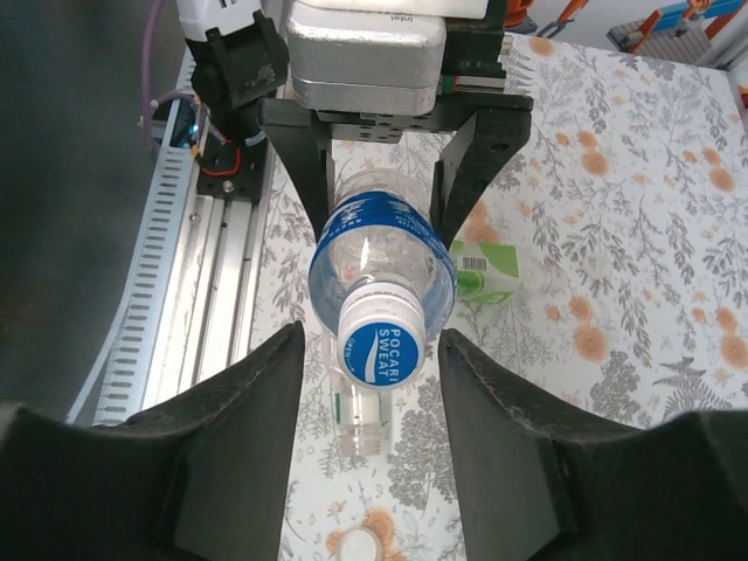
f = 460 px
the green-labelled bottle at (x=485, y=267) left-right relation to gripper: right
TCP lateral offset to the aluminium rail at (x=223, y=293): left 15.8 cm
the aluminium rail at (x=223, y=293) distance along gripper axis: 21.4 cm
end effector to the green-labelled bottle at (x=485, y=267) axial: 23.5 cm
